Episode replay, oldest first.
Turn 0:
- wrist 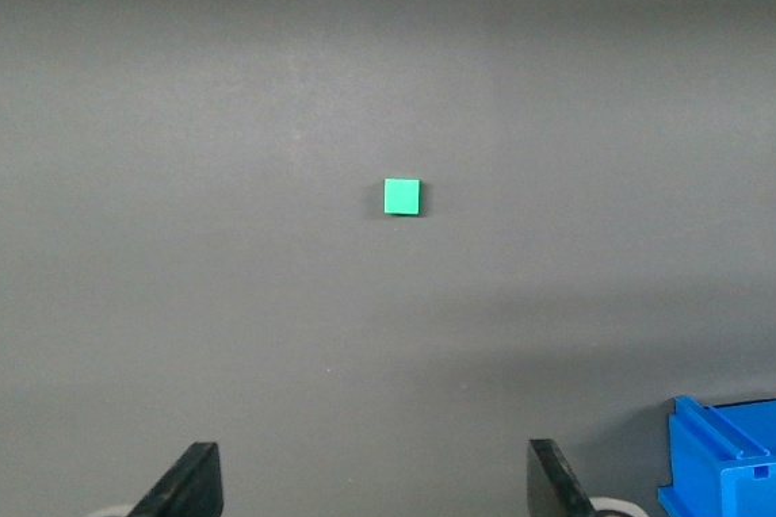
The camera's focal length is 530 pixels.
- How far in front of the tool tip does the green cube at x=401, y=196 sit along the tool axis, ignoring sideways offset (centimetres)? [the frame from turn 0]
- 39.4 cm
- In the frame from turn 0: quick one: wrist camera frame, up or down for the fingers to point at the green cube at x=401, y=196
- up
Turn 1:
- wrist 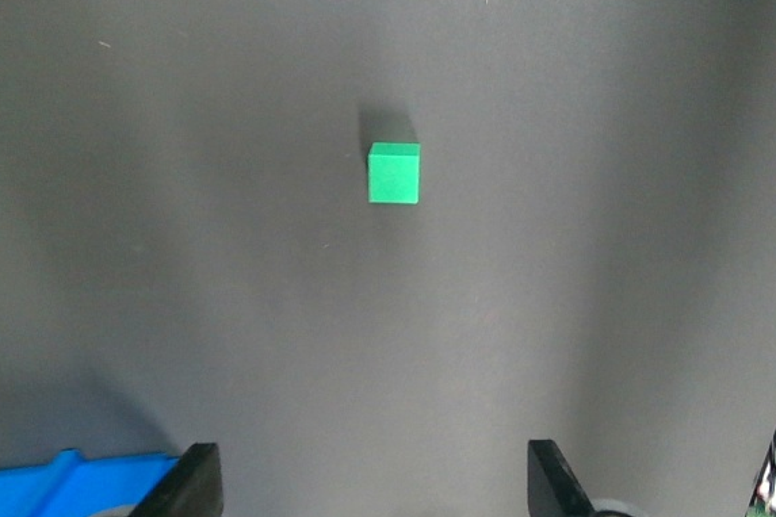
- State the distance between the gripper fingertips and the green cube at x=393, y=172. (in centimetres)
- 24.8 cm
